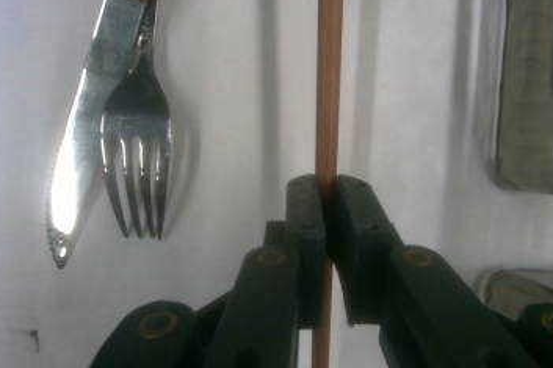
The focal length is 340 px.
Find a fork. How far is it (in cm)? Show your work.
Pixel: (135, 113)
Endpoints: (104, 115), (168, 115)
Size in the image = 168 − 104 = 64 px
Real size ≈ 2.2 cm
Depth = focal length × real size ÷ size in the image = 340 × 2.2 ÷ 64 = 11.7 cm
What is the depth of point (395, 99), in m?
0.152
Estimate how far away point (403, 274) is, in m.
0.062
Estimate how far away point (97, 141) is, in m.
0.127
